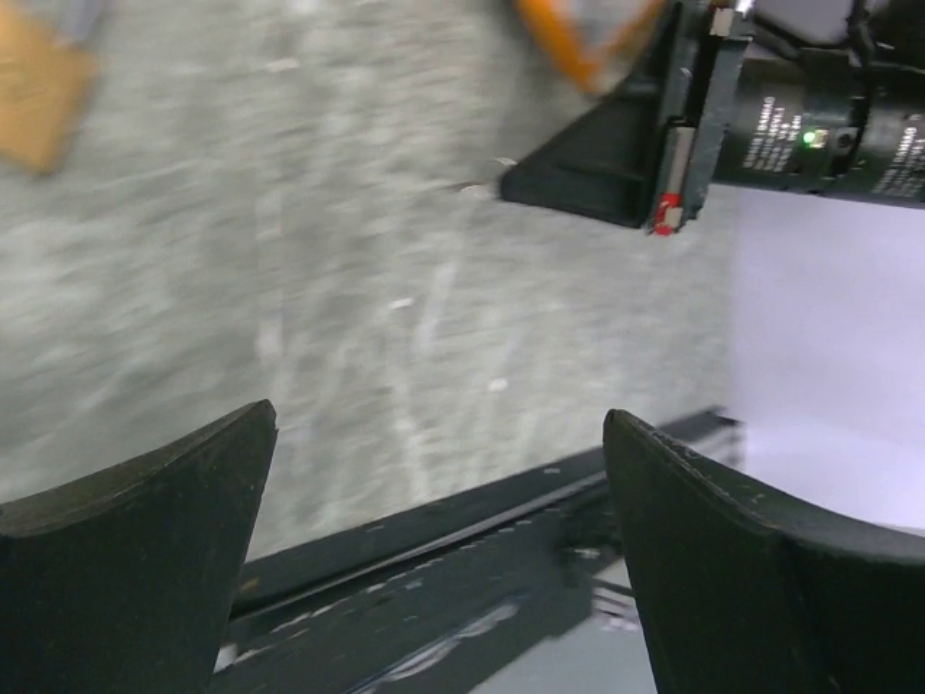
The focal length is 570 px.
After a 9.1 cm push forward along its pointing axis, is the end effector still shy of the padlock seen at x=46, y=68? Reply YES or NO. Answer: YES
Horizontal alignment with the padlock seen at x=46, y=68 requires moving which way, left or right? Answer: left
